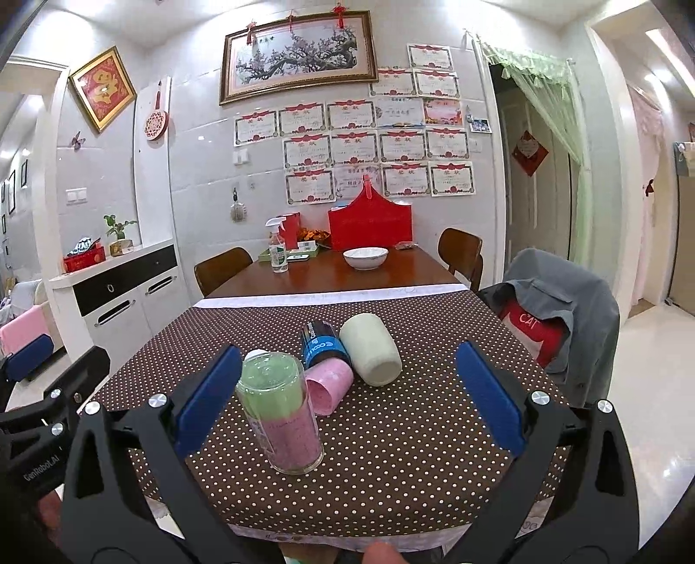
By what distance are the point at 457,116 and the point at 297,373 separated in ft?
5.42

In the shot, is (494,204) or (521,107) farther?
(521,107)

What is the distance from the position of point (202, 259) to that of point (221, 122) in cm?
90.8

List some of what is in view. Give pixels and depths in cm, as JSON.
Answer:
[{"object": "pink cup", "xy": [328, 385], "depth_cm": 31.6}, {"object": "cream cup", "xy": [372, 354], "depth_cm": 36.6}, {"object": "blue-black can", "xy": [321, 342], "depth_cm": 39.4}, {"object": "grey jacket", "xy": [560, 313], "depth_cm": 51.4}]

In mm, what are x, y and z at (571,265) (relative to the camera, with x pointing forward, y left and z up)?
(563, -629, 8)

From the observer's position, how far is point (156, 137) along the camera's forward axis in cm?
130.7

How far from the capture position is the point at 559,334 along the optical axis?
0.52 m

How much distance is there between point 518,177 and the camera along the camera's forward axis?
2072 mm

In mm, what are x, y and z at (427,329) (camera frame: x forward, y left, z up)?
(522, -160, -125)

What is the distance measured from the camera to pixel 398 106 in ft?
4.36

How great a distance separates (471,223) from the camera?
1.50m

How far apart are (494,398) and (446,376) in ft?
1.13

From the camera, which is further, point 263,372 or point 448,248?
point 448,248

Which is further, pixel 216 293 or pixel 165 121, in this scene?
pixel 165 121

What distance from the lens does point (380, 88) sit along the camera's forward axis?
1300 mm

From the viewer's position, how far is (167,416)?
61mm

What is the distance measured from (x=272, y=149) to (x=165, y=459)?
1.61 m

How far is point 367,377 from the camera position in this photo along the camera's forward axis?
0.36m
